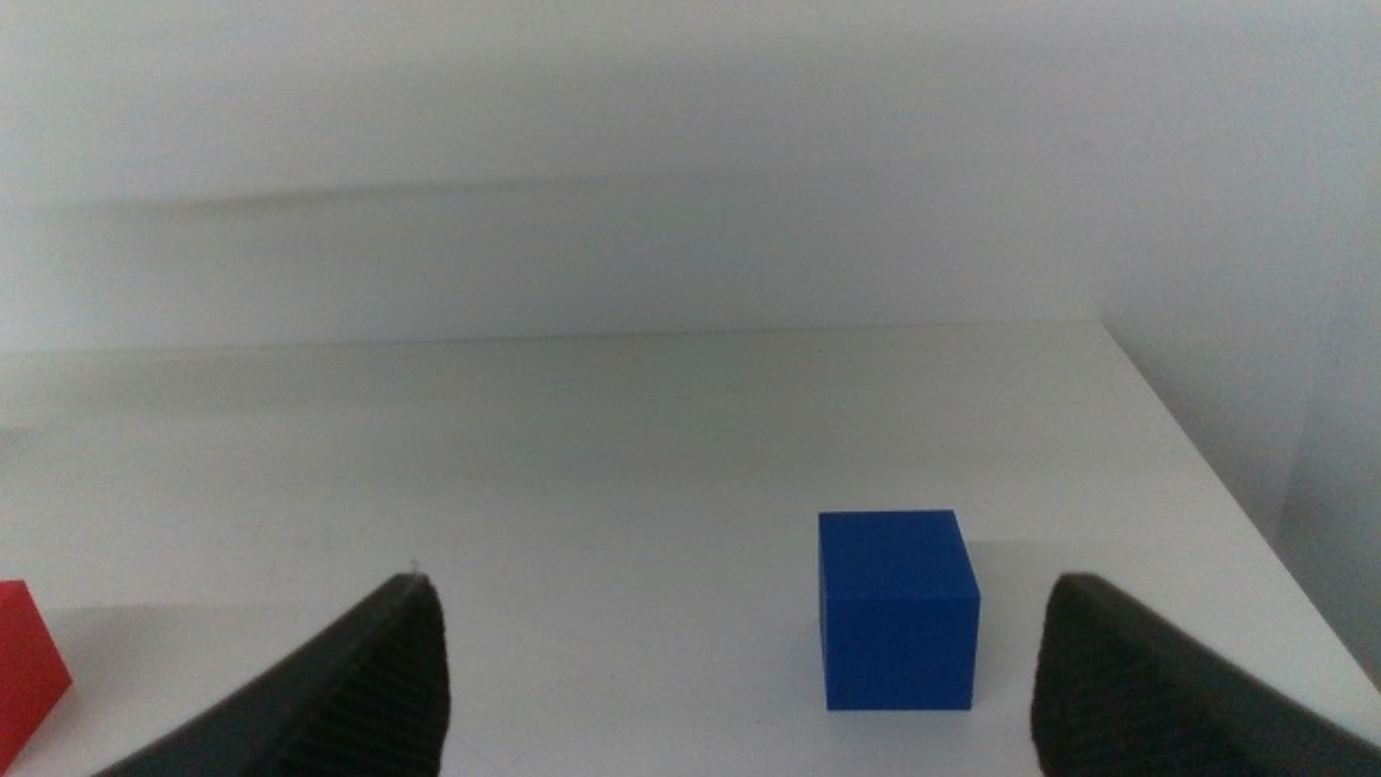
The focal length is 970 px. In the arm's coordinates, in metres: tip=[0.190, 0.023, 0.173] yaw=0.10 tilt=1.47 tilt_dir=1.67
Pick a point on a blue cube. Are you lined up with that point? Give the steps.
Blue cube: at (896, 605)
Going straight down, the gripper lands: below the picture
Gap right in the picture ≈ 0.057 m
Gap up in the picture ≈ 0.163 m
Picture right, in the arm's axes = (cos(yaw), sin(yaw)) = (cos(0.10), sin(0.10)) = (0.995, 0.100)
Picture up, in the arm's axes = (-sin(yaw), cos(yaw)) = (-0.100, 0.995)
Move = gap right × picture right + gap up × picture up = 0.057 × (0.995, 0.100) + 0.163 × (-0.100, 0.995) = (0.040, 0.168) m
Target = tip + move = (0.190, 0.023) + (0.040, 0.168) = (0.230, 0.191) m
Length of the move = √(0.040² + 0.168²) = 0.173 m
Lined up (within 0.02 m)? 0.173 ≥ 0.02, so no
